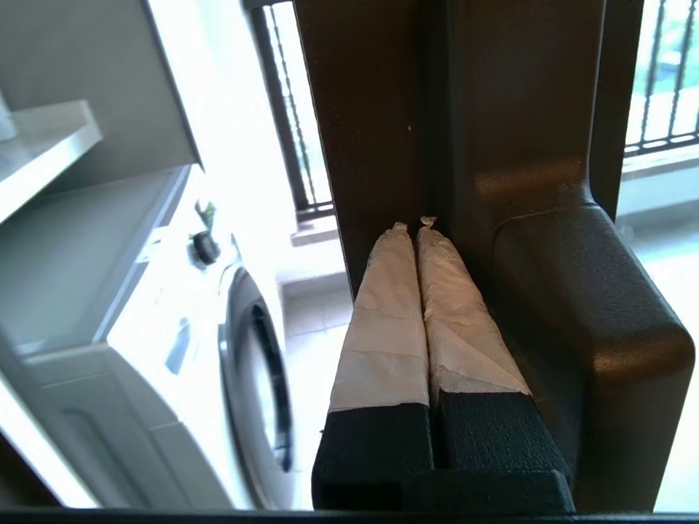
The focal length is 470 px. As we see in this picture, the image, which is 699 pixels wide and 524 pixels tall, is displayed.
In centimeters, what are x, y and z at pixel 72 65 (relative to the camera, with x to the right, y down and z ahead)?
(-55.2, -39.2, 96.7)

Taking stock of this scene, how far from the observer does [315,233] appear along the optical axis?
187.2 cm

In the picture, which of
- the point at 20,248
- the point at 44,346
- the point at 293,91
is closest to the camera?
the point at 44,346

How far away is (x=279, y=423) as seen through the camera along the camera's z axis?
1072 millimetres

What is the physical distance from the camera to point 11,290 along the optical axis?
63.5 centimetres

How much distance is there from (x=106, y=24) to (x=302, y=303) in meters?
1.213

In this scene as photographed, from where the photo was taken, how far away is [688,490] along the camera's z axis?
3.482ft

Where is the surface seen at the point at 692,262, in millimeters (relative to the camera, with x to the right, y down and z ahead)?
(1331, 2, 1732)

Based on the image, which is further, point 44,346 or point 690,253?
point 690,253

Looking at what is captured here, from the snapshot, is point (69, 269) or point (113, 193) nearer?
point (69, 269)

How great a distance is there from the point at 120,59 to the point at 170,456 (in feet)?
2.593

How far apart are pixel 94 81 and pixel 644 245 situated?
197.0cm

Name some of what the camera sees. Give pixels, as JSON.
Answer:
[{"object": "handle", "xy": [582, 327]}]

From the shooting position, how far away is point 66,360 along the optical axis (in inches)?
20.58

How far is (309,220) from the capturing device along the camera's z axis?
1914mm

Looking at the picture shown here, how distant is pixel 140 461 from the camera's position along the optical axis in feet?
1.987

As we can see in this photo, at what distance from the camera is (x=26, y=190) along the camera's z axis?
745 mm

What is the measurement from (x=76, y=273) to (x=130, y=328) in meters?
0.156
